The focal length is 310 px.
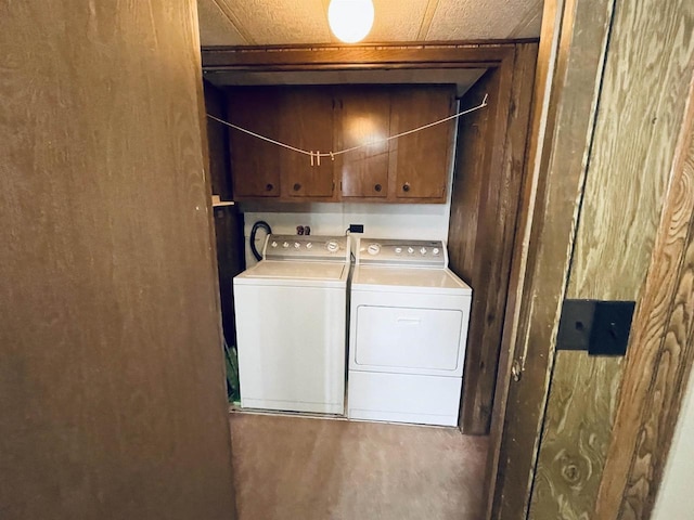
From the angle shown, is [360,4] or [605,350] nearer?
[605,350]

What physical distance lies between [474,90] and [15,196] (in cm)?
228

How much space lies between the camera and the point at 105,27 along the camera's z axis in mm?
540

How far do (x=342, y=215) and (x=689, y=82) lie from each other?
2.12 meters

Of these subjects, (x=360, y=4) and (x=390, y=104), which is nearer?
(x=360, y=4)

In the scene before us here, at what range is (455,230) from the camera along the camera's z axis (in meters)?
2.31

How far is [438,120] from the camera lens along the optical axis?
2104mm

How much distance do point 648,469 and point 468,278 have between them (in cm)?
132

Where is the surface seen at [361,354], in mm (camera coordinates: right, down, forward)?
(94, 612, 1985)

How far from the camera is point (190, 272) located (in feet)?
2.61

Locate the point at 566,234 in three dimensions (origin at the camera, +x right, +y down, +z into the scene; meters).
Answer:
(0.46, -0.05, 0.64)

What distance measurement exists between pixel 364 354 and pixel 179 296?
1433 mm

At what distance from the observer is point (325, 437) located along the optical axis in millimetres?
1933

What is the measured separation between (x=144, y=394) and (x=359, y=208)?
2.10 m

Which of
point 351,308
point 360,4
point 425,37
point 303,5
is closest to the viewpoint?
point 360,4

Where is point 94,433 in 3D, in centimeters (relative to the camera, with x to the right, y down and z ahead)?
(-46, 31, 56)

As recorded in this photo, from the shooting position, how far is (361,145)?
2.19 meters

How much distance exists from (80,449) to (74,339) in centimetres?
19

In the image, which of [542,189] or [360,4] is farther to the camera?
[360,4]

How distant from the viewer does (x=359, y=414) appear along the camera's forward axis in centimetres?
207

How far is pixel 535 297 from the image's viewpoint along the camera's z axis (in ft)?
2.22

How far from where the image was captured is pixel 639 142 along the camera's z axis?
0.60 meters

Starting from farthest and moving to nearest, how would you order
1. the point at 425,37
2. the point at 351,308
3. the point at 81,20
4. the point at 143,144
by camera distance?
1. the point at 351,308
2. the point at 425,37
3. the point at 143,144
4. the point at 81,20
